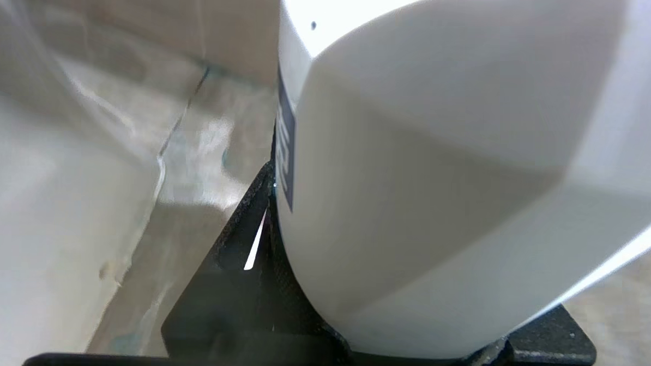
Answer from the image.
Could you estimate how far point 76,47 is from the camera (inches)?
18.3 in
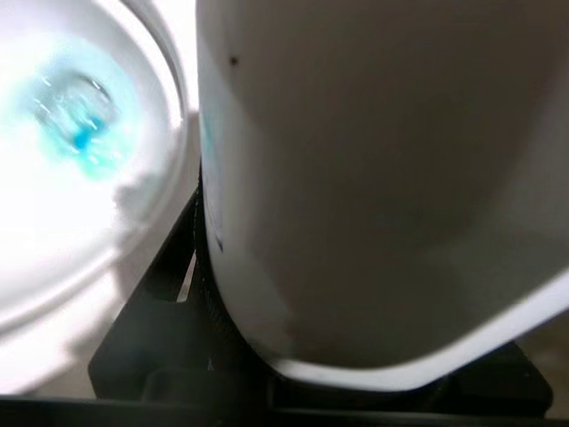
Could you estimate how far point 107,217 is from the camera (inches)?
15.2 in
